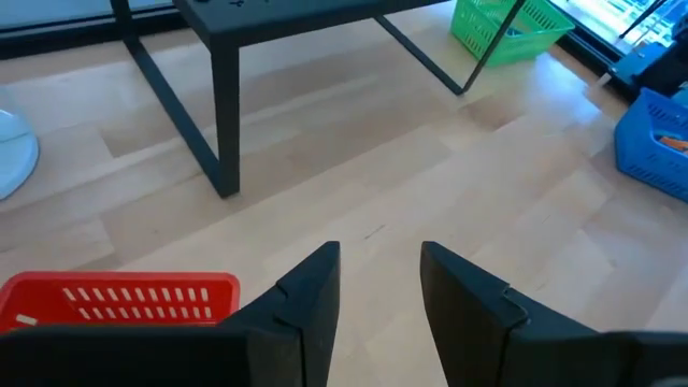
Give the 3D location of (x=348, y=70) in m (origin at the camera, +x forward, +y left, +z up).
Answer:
(0.418, -0.002, 0.152)

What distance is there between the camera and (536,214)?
361 millimetres

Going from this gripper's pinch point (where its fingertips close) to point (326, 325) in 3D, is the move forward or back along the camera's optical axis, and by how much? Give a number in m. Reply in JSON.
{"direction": "back", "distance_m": 0.031}

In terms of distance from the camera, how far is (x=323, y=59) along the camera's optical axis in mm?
418

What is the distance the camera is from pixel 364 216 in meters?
0.311

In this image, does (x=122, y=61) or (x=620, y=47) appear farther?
(x=620, y=47)

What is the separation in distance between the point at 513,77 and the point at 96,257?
529 mm

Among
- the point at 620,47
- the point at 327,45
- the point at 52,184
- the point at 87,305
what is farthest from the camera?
the point at 620,47

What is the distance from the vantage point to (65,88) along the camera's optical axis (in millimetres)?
310

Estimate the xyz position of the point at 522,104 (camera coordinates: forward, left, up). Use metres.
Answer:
(0.463, -0.236, 0.124)

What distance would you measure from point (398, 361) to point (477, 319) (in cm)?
20.6

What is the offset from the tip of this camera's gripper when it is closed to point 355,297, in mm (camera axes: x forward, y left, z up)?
(159, 4, -58)

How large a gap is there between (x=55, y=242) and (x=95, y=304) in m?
0.076

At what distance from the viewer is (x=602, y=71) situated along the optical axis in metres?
0.548

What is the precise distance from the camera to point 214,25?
6.54 inches

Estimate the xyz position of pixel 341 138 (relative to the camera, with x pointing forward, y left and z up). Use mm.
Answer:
(356, 6, 60)

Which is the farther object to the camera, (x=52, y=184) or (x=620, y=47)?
(x=620, y=47)

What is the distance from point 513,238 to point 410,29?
13.10 inches

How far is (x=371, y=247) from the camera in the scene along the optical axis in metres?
0.296

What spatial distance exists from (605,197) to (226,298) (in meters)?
0.424

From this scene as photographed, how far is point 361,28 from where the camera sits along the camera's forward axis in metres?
0.472

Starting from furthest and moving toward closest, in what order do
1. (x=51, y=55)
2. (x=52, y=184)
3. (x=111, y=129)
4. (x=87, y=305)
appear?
(x=51, y=55), (x=111, y=129), (x=52, y=184), (x=87, y=305)

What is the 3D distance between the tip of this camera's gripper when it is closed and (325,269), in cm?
3.1

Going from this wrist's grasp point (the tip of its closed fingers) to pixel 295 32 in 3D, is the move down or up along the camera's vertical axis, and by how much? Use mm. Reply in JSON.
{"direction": "up", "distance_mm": 111}

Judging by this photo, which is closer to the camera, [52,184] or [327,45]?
[52,184]

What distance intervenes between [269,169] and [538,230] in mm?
272

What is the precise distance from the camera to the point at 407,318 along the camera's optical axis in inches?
10.61
